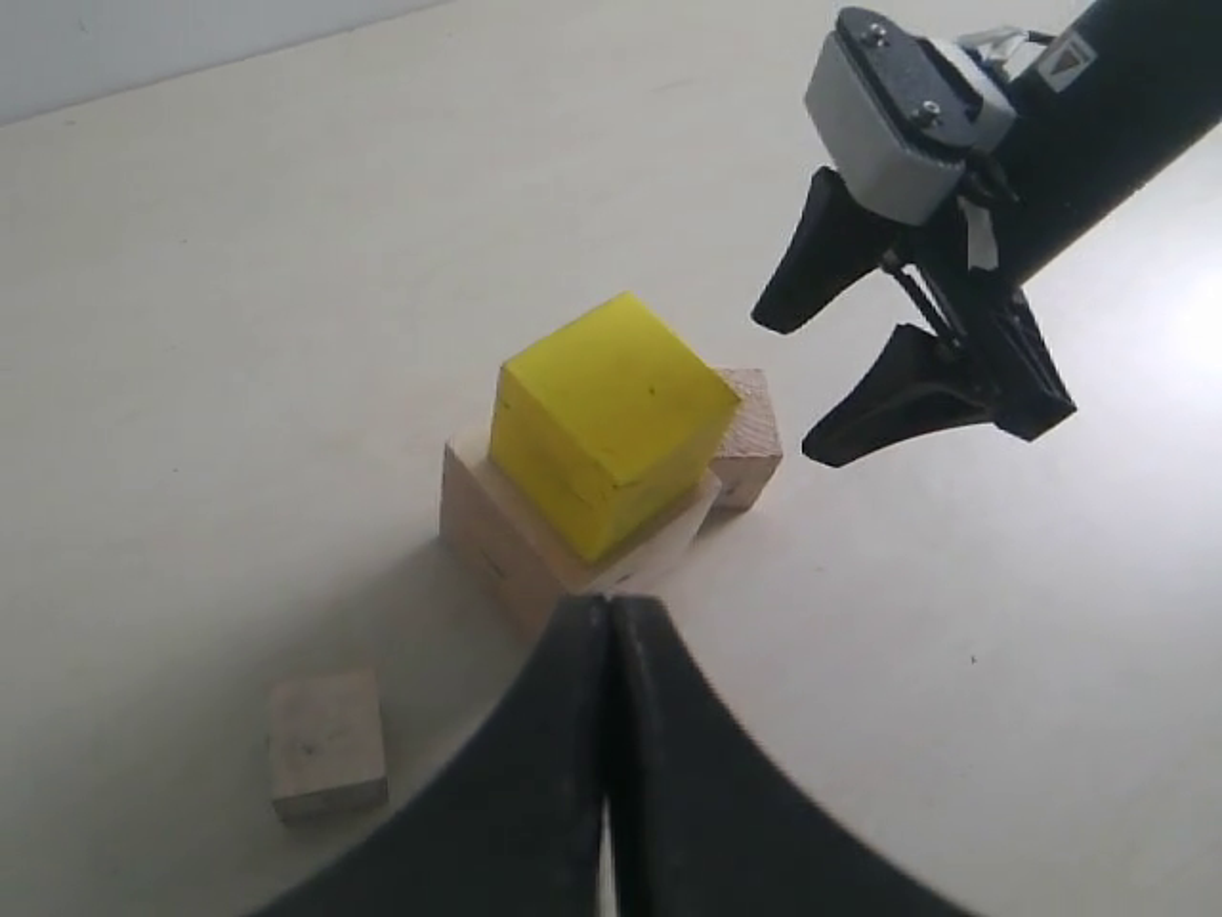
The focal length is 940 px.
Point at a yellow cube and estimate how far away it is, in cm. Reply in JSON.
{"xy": [613, 419], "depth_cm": 30.9}
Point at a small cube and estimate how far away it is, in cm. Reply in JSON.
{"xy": [524, 564], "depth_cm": 36.3}
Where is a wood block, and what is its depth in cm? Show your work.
Position in the image: (325, 730)
Edges: (317, 679), (332, 810)
Apparent size = √((332 - 317)² + (810 - 679)²) = 132 px
Real size ≈ 4.7 cm
Depth = focal length · real size / apparent size = 940 · 4.7 / 132 = 33.5 cm
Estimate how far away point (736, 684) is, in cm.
41.3
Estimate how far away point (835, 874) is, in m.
0.063
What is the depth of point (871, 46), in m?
0.273
